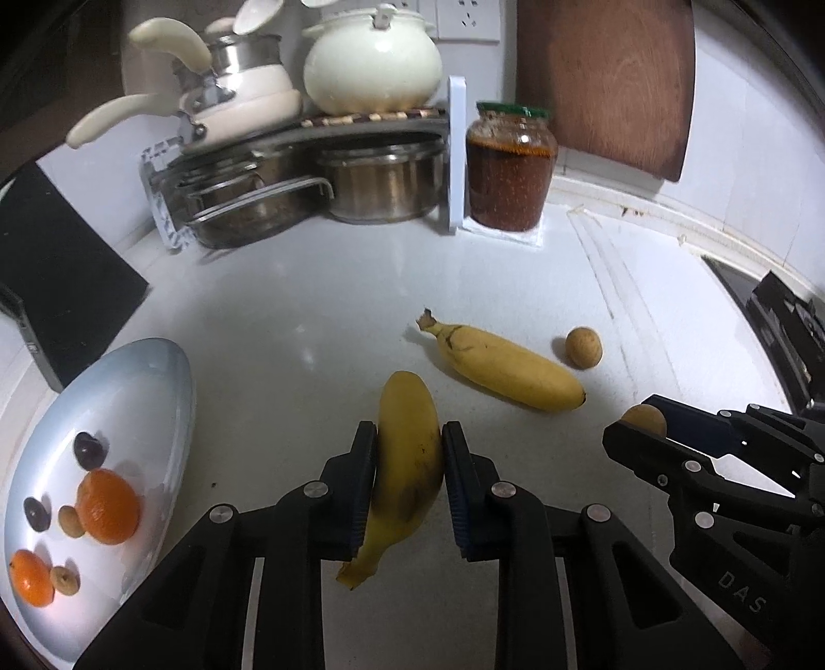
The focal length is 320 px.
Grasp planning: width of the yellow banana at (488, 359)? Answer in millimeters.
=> Close to 30 mm.
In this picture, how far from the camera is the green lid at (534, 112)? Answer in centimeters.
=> It's roughly 22.9 cm from the lens.
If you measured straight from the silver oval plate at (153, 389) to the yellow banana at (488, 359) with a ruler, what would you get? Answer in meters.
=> I'd say 0.240 m.
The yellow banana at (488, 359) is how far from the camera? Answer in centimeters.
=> Around 17.3 cm.
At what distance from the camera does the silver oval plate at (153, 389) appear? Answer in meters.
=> Approximately 0.182 m.
